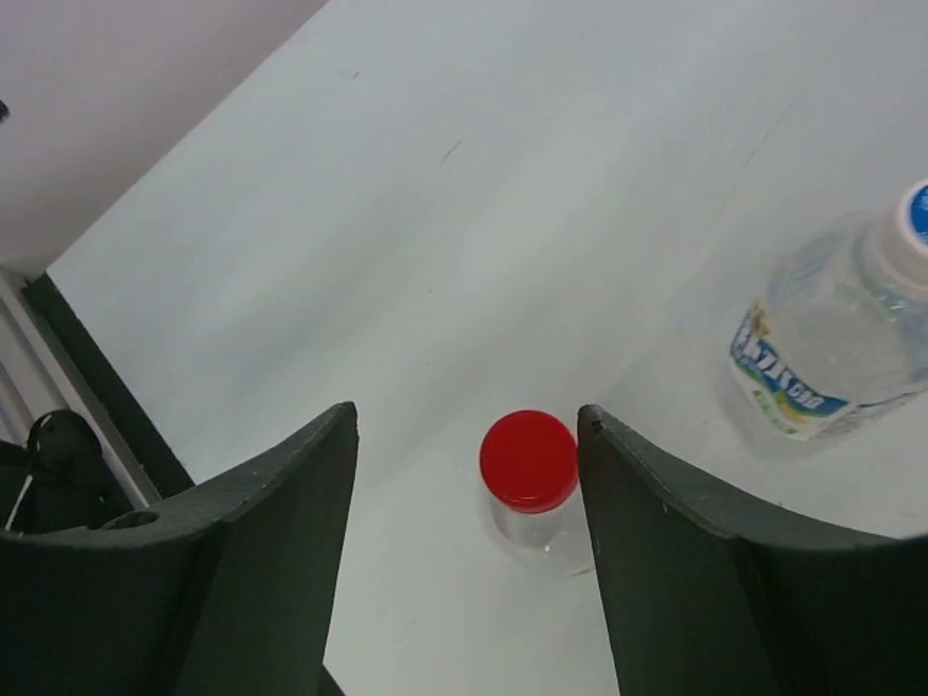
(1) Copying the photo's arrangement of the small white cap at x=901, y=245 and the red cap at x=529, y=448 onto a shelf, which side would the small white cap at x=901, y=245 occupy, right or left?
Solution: right
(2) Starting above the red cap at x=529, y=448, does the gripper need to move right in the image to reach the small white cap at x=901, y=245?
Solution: yes
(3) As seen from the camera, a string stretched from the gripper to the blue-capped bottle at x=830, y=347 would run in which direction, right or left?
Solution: right
